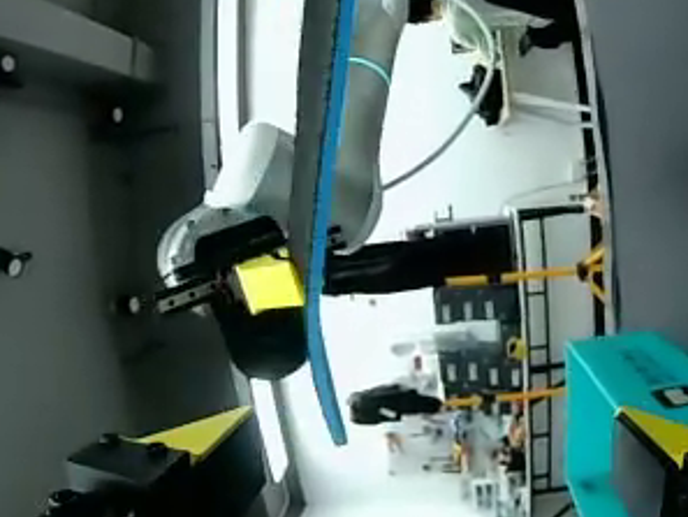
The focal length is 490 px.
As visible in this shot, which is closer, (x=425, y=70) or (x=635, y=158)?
(x=635, y=158)

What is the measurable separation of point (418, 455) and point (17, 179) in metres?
3.278

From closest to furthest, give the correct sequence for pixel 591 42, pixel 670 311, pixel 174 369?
pixel 670 311 → pixel 591 42 → pixel 174 369

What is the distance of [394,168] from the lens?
3171 millimetres

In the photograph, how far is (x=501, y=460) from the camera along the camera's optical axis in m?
3.014

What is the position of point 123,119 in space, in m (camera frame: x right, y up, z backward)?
(-1.622, 0.954, -3.181)

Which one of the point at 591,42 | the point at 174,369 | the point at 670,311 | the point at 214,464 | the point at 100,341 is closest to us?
the point at 214,464

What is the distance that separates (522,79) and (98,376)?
10.824 feet

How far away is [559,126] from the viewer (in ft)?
9.501

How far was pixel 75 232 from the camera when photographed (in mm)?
2739

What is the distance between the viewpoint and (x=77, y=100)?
8.910ft

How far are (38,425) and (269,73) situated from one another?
276.3cm

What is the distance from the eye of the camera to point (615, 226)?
0.854 metres

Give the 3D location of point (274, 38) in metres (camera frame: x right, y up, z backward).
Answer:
(-0.559, 1.581, -3.304)

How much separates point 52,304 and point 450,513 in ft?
10.222

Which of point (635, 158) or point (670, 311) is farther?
point (635, 158)

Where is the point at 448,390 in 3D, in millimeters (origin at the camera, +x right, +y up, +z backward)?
(620, -818, -2887)

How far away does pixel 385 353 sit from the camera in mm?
3433

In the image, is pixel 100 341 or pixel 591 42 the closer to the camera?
pixel 591 42

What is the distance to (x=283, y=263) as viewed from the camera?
240 mm

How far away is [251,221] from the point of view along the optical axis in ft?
1.103

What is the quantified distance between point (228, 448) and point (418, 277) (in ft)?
7.748

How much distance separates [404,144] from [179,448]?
3174mm
